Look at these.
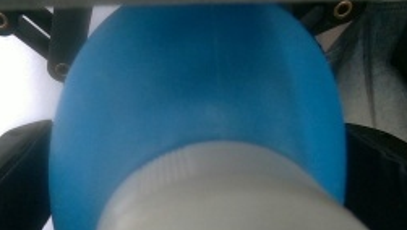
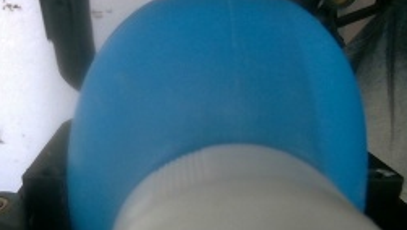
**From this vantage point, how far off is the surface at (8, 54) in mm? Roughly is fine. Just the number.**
272

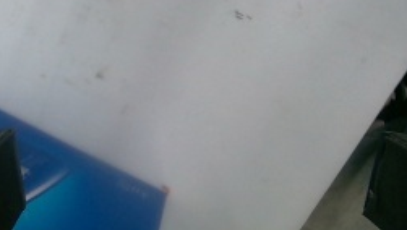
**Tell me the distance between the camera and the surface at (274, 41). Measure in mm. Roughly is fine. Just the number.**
342

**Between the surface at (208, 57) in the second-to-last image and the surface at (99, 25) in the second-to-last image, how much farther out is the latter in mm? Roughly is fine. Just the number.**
187

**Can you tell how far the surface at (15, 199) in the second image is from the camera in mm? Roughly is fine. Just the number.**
82

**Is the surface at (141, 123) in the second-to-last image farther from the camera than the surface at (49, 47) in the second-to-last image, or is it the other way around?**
surface at (49, 47) in the second-to-last image

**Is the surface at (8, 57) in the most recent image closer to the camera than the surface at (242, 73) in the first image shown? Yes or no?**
No

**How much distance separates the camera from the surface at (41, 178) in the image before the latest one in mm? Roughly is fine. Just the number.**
85

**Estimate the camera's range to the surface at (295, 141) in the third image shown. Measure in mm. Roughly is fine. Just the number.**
361

